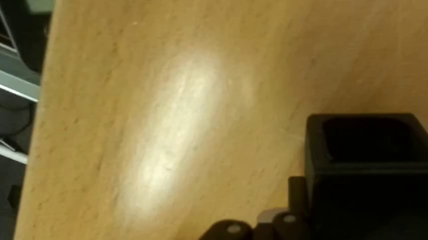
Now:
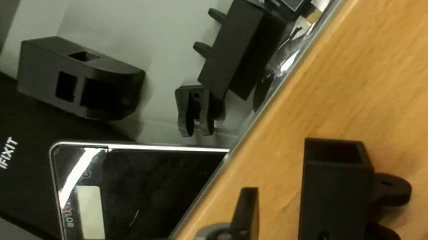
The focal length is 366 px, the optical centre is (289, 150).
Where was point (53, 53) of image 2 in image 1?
out of view
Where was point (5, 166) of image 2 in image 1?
out of view
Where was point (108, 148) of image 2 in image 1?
out of view
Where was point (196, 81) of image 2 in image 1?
out of view
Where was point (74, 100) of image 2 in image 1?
out of view
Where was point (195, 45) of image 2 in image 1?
out of view
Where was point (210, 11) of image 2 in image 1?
out of view
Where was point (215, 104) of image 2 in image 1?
out of view
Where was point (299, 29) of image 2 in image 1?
out of view
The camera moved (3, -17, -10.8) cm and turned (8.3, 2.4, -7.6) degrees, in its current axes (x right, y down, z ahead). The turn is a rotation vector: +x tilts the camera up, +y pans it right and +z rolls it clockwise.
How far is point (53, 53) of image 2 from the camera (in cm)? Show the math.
Match in image 1: out of view, so can't triangulate
Depth by eye ≈ 29.1 cm
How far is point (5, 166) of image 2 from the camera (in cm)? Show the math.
Match in image 1: out of view, so can't triangulate
Depth by eye ≈ 34.2 cm
